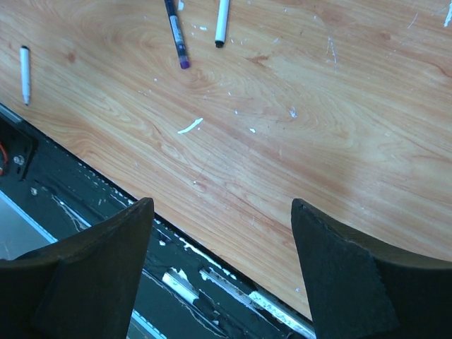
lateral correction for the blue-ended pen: 4 cm to the left.
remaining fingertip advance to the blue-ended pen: 22 cm.
